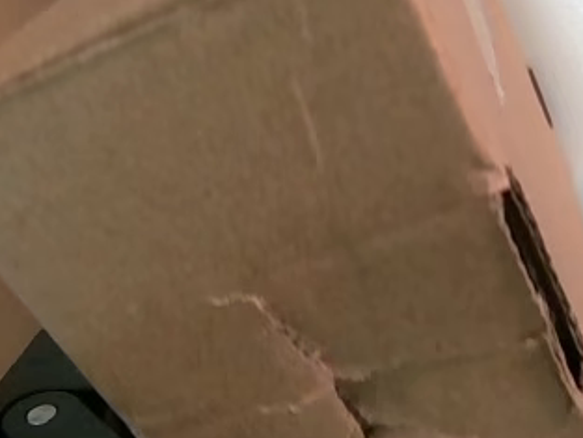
(1) Camera distance of the spot at [380, 269]?
Solution: about 8.2 centimeters
(2) Can you estimate how far the spot at [317, 317] is from the spot at [28, 267]?
Solution: about 3.1 centimeters
(3) How far from the camera would you say the spot at [179, 192] is?
Solution: about 8.1 centimeters
(4) How much distance separates the camera from the spot at [317, 317]?
Solution: about 8.7 centimeters
